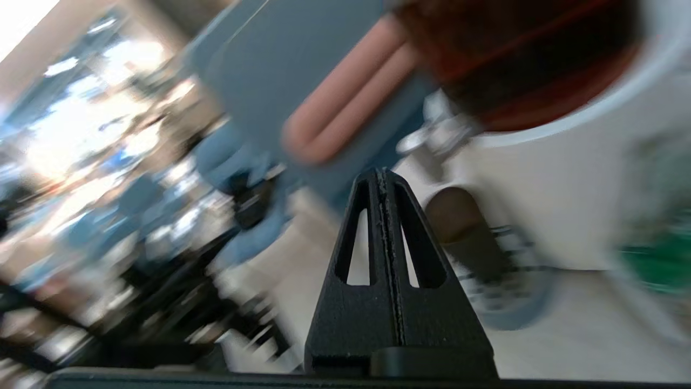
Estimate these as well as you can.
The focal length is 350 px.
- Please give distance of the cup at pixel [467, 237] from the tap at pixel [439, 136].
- The estimated distance from the tap at pixel [439, 136] to the cup at pixel [467, 237] is 114 mm.
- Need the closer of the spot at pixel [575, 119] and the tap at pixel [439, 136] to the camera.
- Out of the spot at pixel [575, 119] and the tap at pixel [439, 136], closest to the camera is the spot at pixel [575, 119].
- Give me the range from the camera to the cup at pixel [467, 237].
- The cup at pixel [467, 237] has a depth from the camera of 362 mm.
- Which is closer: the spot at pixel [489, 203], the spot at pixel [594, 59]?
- Of the spot at pixel [489, 203] and the spot at pixel [594, 59], the lower depth value goes to the spot at pixel [594, 59].
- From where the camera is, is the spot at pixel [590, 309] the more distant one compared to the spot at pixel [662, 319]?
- Yes.
